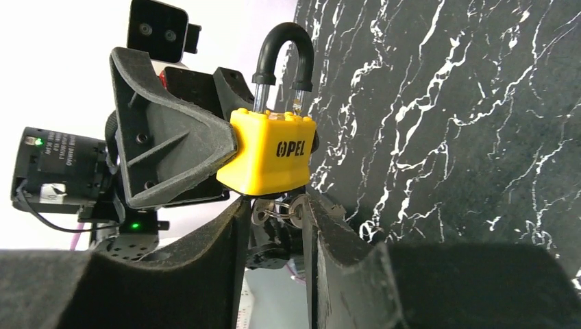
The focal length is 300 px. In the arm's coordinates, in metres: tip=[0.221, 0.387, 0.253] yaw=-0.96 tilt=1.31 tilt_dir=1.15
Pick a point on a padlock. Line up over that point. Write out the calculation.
Padlock: pixel (267, 169)
Going straight down, the gripper lands at: (513, 199)
Error right in the picture ≈ 0.018 m, after correcting for the viewing angle (in raw pixels, the point is left of the landing spot)
Error up in the picture ≈ 0.015 m
Picture right, in the arm's axes = (cos(yaw), sin(yaw)) = (cos(-0.96), sin(-0.96)) = (0.574, -0.819)
Picture up, in the arm's axes = (-sin(yaw), cos(yaw)) = (0.819, 0.574)
Move = error right · picture right + error up · picture up = 0.018 · (0.574, -0.819) + 0.015 · (0.819, 0.574) = (0.023, -0.006) m
Target = tip + move = (0.221, 0.387) + (0.023, -0.006) = (0.244, 0.381) m
Length of the move = √(0.023² + (-0.006)²) = 0.024 m
Already lined up (within 0.02 m)? 0.024 ≥ 0.02, so no
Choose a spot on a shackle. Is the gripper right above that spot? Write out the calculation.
Shackle: pixel (289, 31)
Going straight down, the gripper lands at: (513, 199)
Error right in the picture ≈ 0.029 m, after correcting for the viewing angle (in raw pixels, the point is left of the landing spot)
Error up in the picture ≈ 0.074 m
Picture right, in the arm's axes = (cos(yaw), sin(yaw)) = (cos(-0.96), sin(-0.96)) = (0.574, -0.819)
Picture up, in the arm's axes = (-sin(yaw), cos(yaw)) = (0.819, 0.574)
Move = error right · picture right + error up · picture up = 0.029 · (0.574, -0.819) + 0.074 · (0.819, 0.574) = (0.077, 0.019) m
Target = tip + move = (0.221, 0.387) + (0.077, 0.019) = (0.298, 0.406) m
Length of the move = √(0.077² + 0.019²) = 0.079 m
Lined up (within 0.02 m)? 0.079 ≥ 0.02, so no
